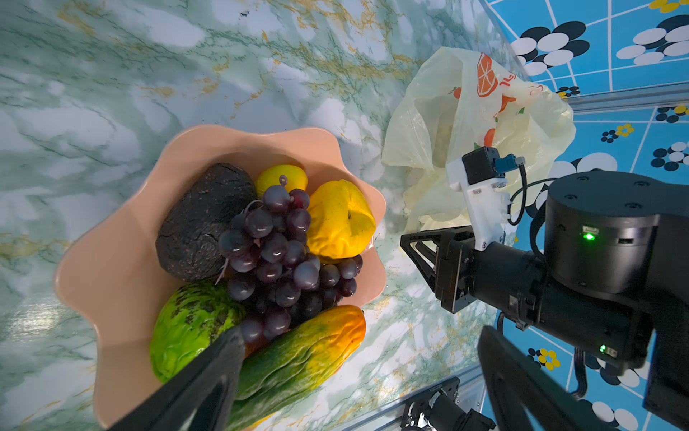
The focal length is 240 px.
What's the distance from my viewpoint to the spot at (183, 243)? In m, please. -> 0.160
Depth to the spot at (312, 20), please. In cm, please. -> 25.8
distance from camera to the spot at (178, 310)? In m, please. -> 0.162
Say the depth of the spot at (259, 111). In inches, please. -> 9.4
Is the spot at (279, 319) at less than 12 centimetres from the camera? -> no
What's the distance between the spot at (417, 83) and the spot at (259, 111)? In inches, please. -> 8.8
